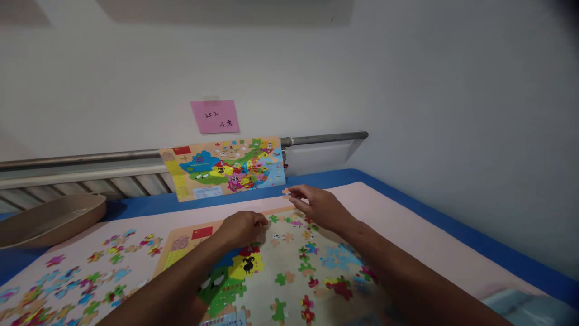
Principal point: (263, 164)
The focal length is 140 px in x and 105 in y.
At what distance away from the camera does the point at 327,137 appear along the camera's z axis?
58.1 cm

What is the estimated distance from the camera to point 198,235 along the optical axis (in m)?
0.388

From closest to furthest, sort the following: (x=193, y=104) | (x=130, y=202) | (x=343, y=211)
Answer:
(x=343, y=211) → (x=193, y=104) → (x=130, y=202)

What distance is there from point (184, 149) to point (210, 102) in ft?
0.755

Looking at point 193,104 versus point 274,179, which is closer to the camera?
point 193,104

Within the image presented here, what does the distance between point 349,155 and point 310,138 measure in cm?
31.6

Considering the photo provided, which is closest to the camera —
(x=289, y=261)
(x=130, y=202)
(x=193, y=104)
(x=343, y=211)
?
(x=343, y=211)

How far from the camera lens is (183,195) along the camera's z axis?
1.783 feet

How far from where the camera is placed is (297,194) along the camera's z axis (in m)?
0.358

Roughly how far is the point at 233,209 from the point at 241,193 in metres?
0.123

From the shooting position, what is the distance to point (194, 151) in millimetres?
501

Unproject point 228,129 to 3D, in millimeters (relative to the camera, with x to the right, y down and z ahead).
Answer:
(-133, -177, 545)

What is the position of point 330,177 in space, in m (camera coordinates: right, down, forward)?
(0.309, 0.083, 0.660)

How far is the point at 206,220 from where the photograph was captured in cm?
43.3

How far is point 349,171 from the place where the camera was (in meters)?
0.640

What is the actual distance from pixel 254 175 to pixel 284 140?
0.217 metres

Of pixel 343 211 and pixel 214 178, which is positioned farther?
pixel 214 178

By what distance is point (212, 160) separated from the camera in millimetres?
529

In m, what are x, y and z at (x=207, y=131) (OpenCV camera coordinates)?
(-0.211, -0.164, 0.534)

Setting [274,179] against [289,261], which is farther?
[274,179]

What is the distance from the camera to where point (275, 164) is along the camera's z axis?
22.50 inches

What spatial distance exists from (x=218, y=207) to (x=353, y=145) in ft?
2.352

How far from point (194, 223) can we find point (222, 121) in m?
0.457
